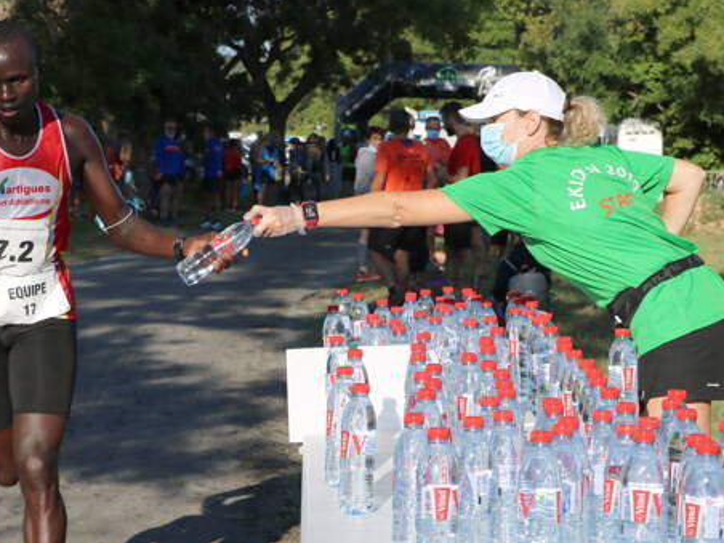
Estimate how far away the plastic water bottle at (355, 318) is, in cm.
592.4
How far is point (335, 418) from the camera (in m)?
4.234
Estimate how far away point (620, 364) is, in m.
4.684
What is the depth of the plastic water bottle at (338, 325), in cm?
578.5
